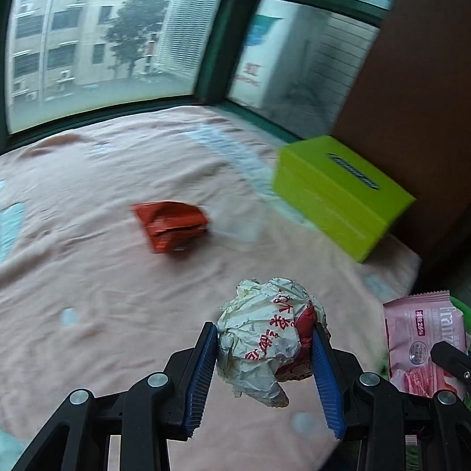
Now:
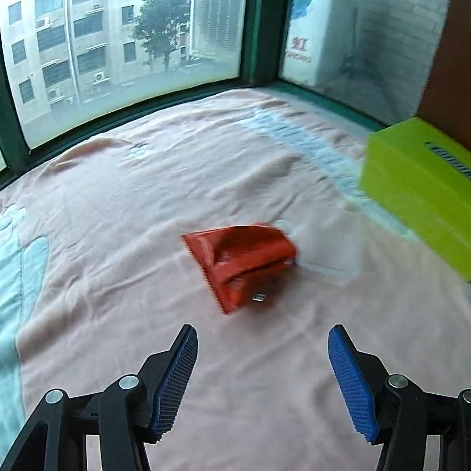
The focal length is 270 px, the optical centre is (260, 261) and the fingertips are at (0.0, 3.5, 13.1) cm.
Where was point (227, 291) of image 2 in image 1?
[157, 241]
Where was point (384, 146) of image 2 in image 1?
[292, 155]
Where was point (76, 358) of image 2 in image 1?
[41, 286]
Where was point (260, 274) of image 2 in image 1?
[181, 233]
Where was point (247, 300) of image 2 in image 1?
[170, 249]
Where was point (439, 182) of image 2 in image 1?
[332, 182]
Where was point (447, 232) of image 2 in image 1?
[337, 220]
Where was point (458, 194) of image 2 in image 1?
[347, 190]
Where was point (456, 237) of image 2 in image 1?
[344, 223]
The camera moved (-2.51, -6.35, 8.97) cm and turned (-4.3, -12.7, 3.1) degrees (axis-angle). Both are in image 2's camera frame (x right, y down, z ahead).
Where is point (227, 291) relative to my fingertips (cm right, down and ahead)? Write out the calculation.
In image 1: (157, 241)
Lens distortion: small
With the camera's turn undone = (157, 241) rotated by (4.3, 12.7, -3.1) degrees = (219, 226)
Shift in y = 226 - 291 = -65 px
Pixels from centre = 226 - 261 = -35 px
Depth = (focal length * move down - pixels from centre * move ahead) / shift = (270 * (-6.35) - (-35) * 8.97) / (-65) = (-1714.5 - (-313.95)) / (-65) = -1400.55 / (-65) = 21.5 cm
Right of the camera = (x - centre x) * depth / focal length = (227 - 260) * 21.5 / 270 = -2.6 cm
Down from the camera = (y - centre y) * depth / focal length = (291 - 261) * 21.5 / 270 = 2.4 cm
From the fingertips = (right, down, depth) - fingertips = (-2.6, 2.4, 21.5) - (0.0, 3.5, 13.1) = (-2.6, -1.1, 8.4) cm
Between the fingers? no
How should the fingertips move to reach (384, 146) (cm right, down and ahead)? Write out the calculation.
In image 1: (292, 155)
Lens distortion: too large to triangulate
Estimated depth ≈ 27.6 cm
Right of the camera ≈ 14.8 cm
Down from the camera ≈ -13.7 cm
From the fingertips = (right, down, depth) - fingertips = (14.8, -13.7, 27.6) - (0.0, 3.5, 13.1) = (14.8, -17.2, 14.5) cm
Between the fingers? no
